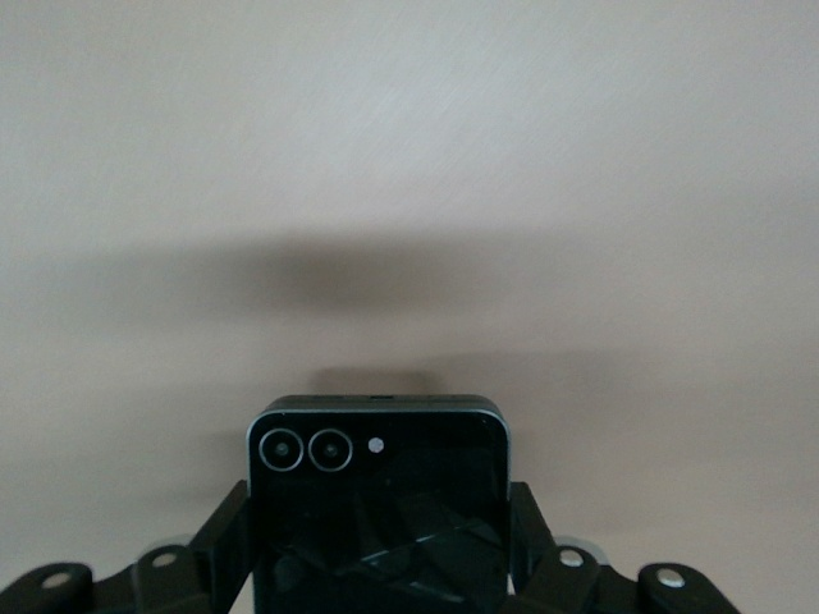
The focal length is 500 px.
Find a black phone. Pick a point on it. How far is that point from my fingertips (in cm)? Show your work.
Where the fingertips would meet: at (382, 500), depth ≈ 16.4 cm
Black phone: at (379, 493), depth ≈ 13.3 cm
Forward = object depth − fingertip depth = 13.3 − 16.4 = -3.1 cm
Right of the fingertips ≈ 0.1 cm
Down from the fingertips ≈ -1.4 cm
Total distance = √(forward² + right² + down²) = √((-3.1)² + 0.1² + (-1.4)²) = 3.4 cm
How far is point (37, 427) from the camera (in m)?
0.190
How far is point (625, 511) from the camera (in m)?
0.212
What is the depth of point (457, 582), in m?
0.134
